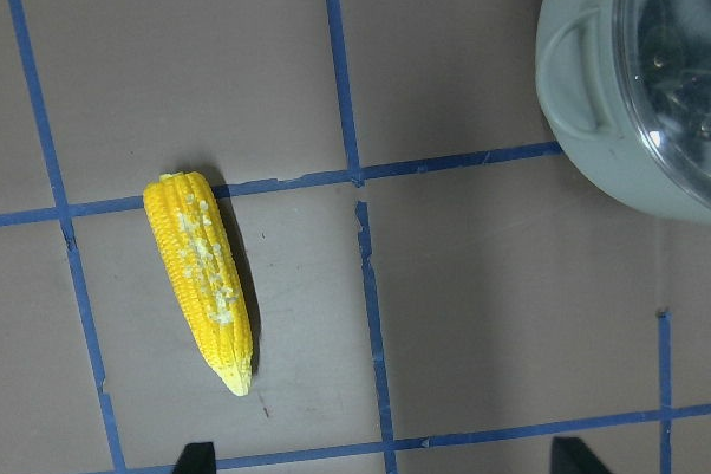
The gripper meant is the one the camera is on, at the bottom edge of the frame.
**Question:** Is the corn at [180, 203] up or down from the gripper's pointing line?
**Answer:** It's up.

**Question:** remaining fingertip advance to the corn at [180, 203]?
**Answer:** 24.3 centimetres in the pointing direction.

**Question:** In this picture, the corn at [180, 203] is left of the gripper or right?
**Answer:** Going by the photo, left.

